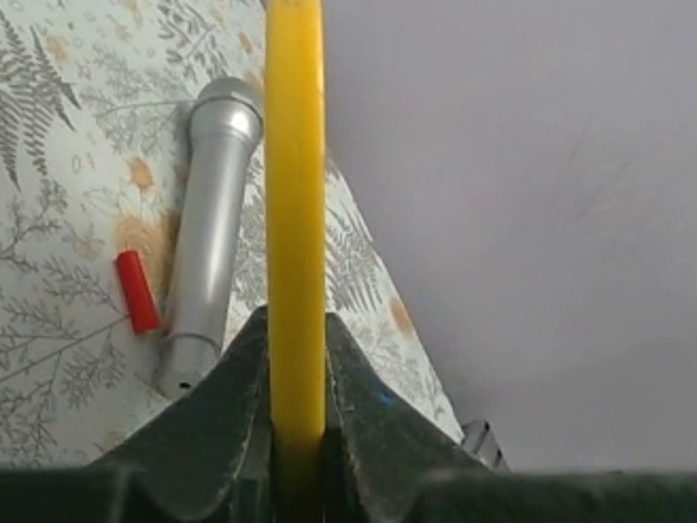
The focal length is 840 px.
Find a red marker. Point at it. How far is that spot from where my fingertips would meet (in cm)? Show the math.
Where the fingertips would meet: pixel (300, 327), depth: about 14.9 cm
Red marker: pixel (143, 313), depth: about 40.2 cm
Ahead = object depth - fingertip depth = 40.2 - 14.9 = 25.3 cm
Right of the fingertips: about -7.8 cm
Down from the fingertips: about 2.4 cm
Total distance = sqrt(ahead^2 + right^2 + down^2) = sqrt(25.3^2 + (-7.8)^2 + 2.4^2) = 26.6 cm
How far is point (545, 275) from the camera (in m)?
0.771
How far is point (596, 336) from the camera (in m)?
0.760
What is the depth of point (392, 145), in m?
0.808
